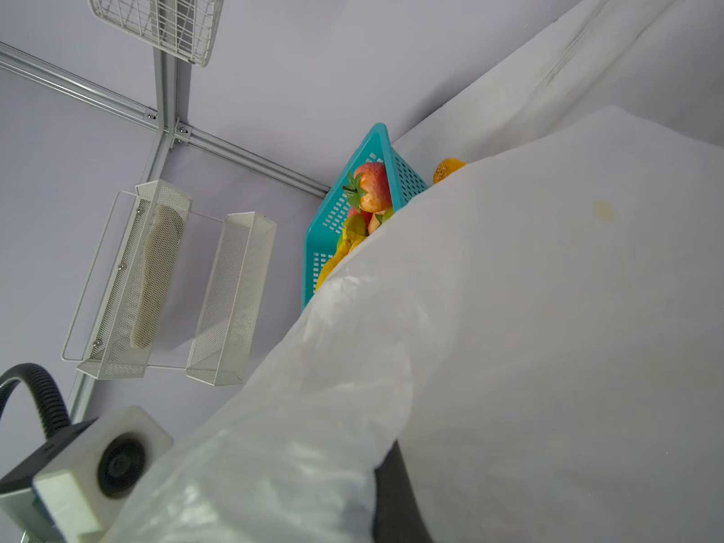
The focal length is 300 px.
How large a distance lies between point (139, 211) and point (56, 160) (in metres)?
0.160

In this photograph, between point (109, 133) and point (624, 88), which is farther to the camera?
point (109, 133)

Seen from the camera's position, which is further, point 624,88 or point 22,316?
point 22,316

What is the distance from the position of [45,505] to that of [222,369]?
50.4cm

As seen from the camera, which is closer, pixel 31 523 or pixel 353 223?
pixel 31 523

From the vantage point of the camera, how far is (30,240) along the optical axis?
576 mm

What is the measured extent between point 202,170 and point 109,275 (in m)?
0.285

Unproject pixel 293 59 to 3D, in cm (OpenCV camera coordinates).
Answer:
(-10.8, -31.4, 47.5)

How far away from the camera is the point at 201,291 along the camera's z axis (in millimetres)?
703

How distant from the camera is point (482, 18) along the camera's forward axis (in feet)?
1.192

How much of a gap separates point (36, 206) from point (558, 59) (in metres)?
0.871

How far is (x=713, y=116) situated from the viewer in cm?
20.2

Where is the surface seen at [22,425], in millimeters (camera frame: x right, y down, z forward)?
(-594, 252, 555)

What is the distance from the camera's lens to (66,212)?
0.604m

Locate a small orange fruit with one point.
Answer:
(447, 168)

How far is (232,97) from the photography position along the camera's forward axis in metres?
0.588

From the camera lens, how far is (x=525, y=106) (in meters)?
0.338

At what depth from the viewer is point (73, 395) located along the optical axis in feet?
1.901
